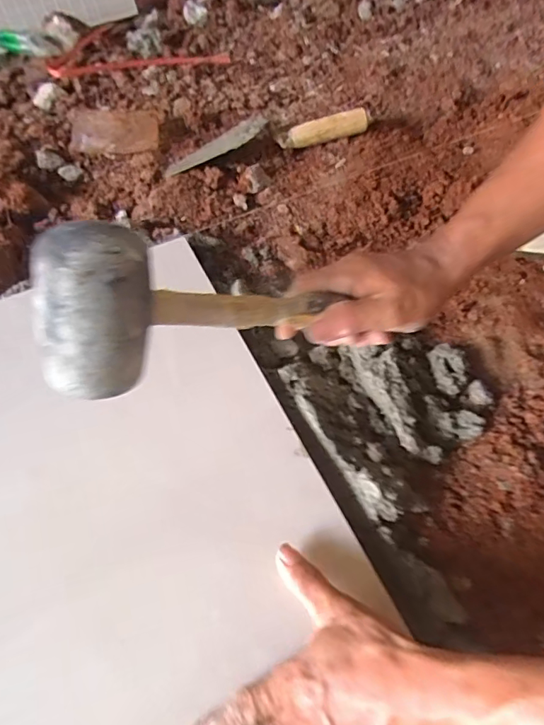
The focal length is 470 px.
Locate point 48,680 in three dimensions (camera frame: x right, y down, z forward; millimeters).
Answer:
(-153, 216, 325)

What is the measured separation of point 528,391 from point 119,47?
3.009ft

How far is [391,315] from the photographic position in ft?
1.091

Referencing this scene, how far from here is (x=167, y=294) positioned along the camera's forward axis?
272mm

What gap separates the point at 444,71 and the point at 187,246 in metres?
0.613

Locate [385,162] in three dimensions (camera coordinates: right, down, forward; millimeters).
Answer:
(160, -285, 669)

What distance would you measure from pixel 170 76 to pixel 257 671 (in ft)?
2.933

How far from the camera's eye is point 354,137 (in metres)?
0.690

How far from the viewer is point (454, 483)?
42.9 cm

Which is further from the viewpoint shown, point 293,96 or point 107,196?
point 293,96

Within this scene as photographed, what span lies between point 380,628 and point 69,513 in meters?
0.249

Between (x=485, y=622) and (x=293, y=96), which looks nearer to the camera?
(x=485, y=622)

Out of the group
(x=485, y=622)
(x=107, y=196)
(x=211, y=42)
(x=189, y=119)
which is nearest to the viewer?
(x=485, y=622)

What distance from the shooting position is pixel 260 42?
0.921m

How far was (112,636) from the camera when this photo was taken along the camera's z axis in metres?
0.340

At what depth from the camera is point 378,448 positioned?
1.406 feet

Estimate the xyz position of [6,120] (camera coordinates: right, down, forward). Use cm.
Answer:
(-42.5, -38.7, 72.2)

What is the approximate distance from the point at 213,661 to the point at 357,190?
556 millimetres

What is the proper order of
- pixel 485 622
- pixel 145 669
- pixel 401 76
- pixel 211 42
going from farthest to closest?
1. pixel 211 42
2. pixel 401 76
3. pixel 485 622
4. pixel 145 669

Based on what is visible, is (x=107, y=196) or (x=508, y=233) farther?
(x=107, y=196)

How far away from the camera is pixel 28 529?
37.3 cm

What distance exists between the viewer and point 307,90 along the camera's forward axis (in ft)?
2.638

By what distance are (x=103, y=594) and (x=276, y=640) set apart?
5.18 inches
